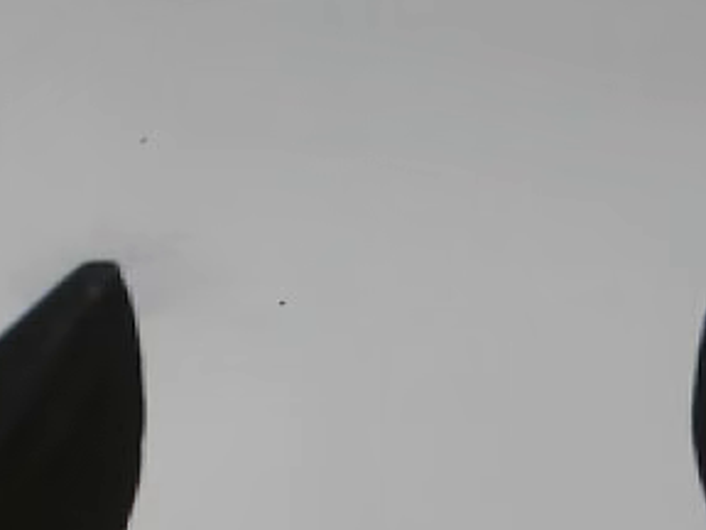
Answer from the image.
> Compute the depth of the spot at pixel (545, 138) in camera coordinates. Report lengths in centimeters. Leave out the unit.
38.8
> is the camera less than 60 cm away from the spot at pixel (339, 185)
yes
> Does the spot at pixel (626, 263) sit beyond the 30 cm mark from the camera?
yes
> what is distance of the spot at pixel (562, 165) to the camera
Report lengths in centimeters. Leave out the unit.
38.3
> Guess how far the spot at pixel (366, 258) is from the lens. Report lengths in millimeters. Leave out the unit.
375
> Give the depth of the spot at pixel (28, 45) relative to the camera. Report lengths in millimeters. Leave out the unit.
436
